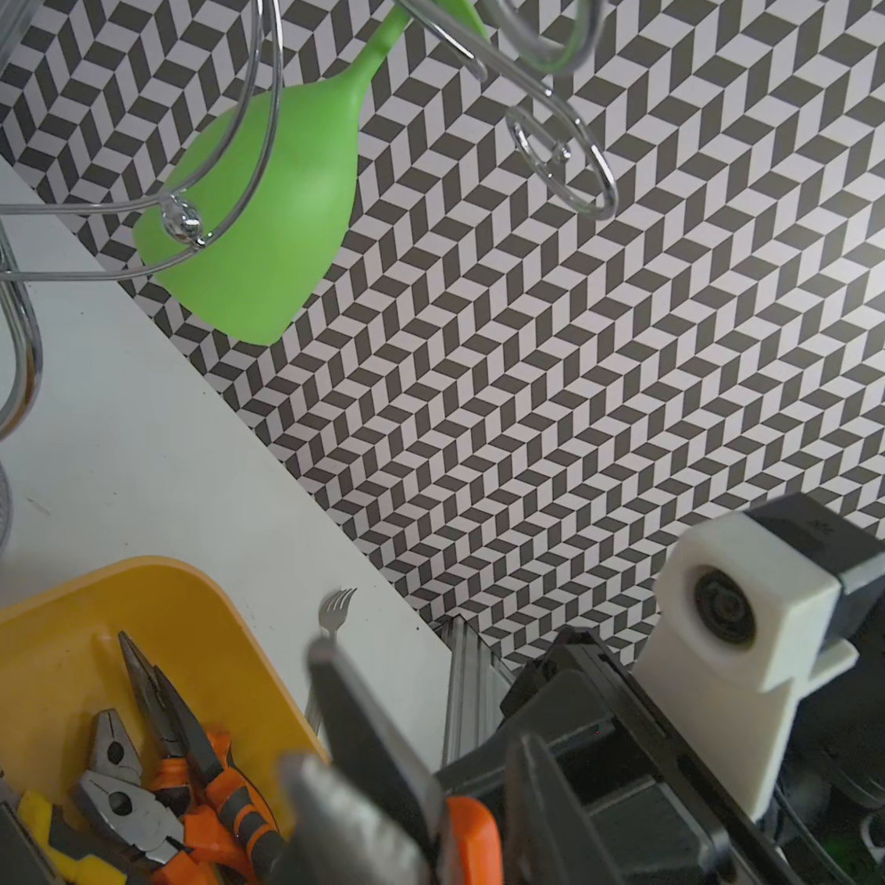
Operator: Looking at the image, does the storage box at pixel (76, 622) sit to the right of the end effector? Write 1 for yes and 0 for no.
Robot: 0
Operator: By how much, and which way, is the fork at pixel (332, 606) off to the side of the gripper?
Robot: 0.074m left
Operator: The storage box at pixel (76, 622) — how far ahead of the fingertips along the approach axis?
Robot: 0.155m
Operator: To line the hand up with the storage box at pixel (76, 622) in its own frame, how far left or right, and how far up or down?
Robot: 0.186m left, 0.123m down
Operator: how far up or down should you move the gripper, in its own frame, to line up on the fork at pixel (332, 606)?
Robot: 0.257m down
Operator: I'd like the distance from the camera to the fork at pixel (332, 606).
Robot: 0.490m
